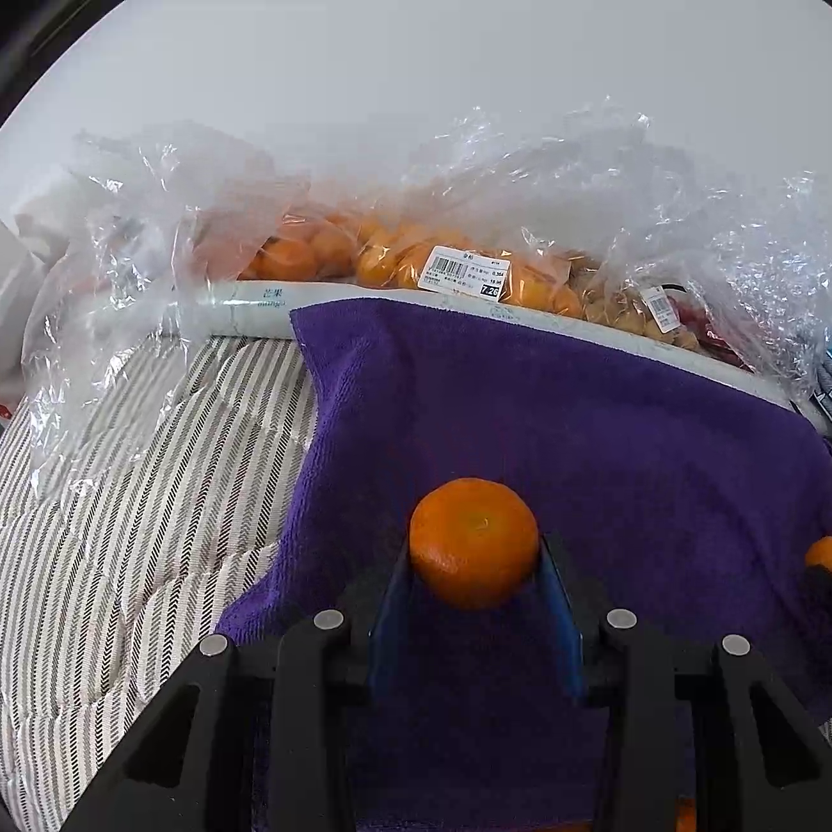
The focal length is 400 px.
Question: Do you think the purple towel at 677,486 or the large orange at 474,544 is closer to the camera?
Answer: the large orange

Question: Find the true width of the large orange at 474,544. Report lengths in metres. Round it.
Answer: 0.04 m

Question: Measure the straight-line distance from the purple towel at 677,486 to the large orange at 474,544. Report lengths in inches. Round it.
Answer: 5 in

